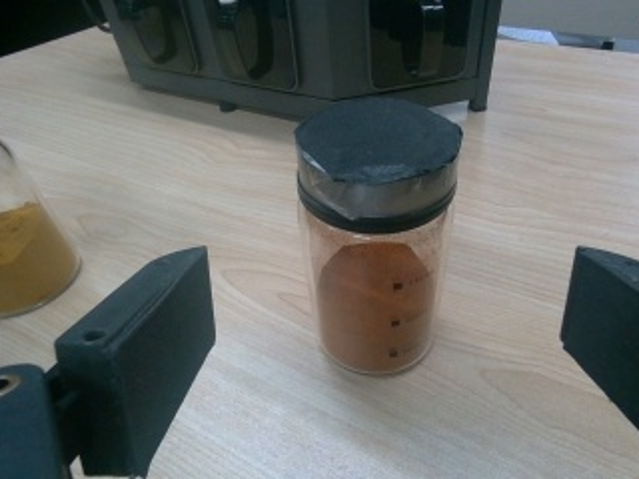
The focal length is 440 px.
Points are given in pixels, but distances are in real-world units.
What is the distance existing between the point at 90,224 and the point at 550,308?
313mm

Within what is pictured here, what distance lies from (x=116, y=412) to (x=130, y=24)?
1.546 feet

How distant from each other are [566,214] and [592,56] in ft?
1.103

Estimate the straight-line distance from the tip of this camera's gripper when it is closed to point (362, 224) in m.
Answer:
0.040

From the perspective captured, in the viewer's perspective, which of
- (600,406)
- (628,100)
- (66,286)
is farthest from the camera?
(628,100)

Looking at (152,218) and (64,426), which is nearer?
(64,426)

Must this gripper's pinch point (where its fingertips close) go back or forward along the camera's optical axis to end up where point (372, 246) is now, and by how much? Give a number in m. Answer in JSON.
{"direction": "forward", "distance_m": 0.044}

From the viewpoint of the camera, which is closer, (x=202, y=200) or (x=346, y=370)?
(x=346, y=370)

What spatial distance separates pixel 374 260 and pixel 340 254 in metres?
0.013

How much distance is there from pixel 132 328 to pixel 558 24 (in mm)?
1869

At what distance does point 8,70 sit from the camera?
2.026 feet

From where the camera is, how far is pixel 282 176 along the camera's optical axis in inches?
14.08

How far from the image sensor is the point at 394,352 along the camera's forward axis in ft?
0.641

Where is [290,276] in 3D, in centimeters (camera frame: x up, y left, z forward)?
(-2.3, 1.7, 27.1)

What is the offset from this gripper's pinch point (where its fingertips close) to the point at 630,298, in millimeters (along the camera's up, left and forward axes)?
(-4, -40, -36)

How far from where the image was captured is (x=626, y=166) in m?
0.326

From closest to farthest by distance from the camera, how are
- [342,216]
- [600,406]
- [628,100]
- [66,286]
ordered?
[342,216], [600,406], [66,286], [628,100]

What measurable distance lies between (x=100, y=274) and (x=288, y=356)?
143mm

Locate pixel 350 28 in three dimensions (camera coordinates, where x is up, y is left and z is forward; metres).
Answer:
(0.164, -0.025, 0.337)

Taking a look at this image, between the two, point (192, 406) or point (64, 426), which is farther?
point (192, 406)

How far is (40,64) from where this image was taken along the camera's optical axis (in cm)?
63.0

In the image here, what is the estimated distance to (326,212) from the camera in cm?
15.4

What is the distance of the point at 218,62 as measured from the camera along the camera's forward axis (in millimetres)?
416

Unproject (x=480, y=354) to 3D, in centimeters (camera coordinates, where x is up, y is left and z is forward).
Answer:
(-5.8, -8.2, 21.5)

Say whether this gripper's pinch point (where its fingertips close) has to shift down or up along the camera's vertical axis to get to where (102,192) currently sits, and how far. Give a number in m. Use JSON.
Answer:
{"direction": "up", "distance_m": 0.044}

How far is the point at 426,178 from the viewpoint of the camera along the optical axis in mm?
139

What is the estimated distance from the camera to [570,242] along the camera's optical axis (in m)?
0.269
